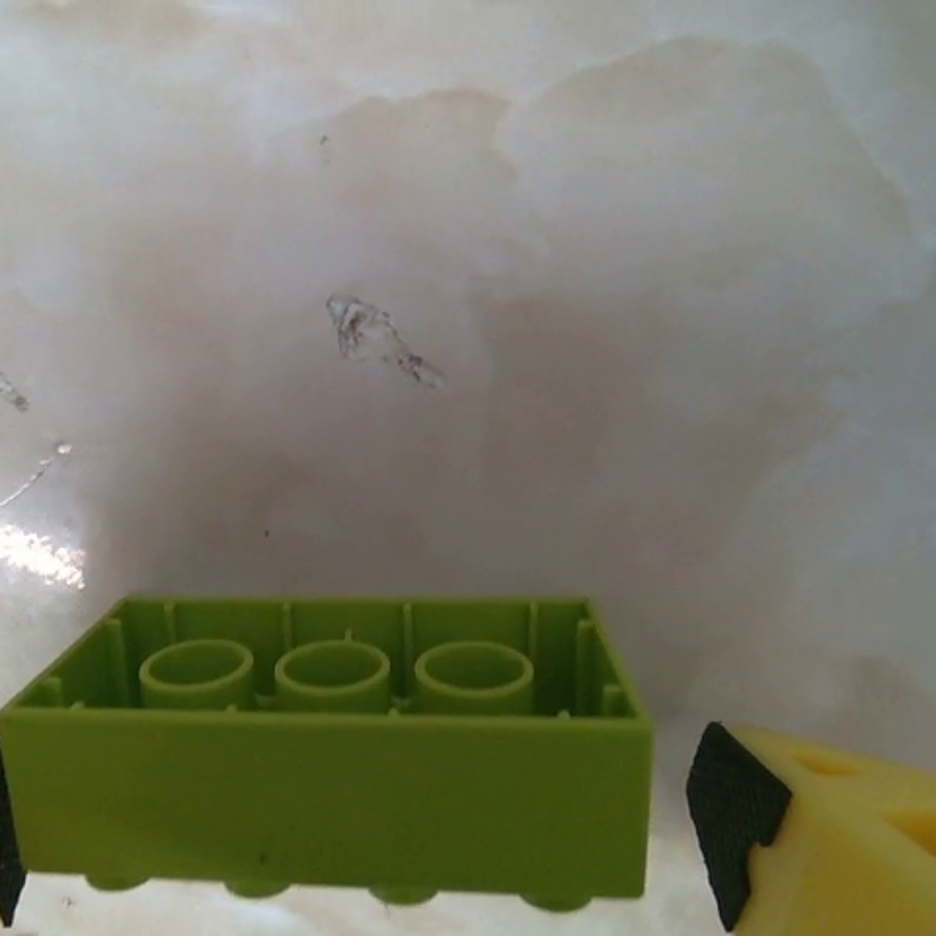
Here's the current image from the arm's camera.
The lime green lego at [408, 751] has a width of 3.3 cm.
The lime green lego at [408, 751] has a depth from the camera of 7.1 cm.
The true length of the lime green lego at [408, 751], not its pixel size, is 6.3 cm.
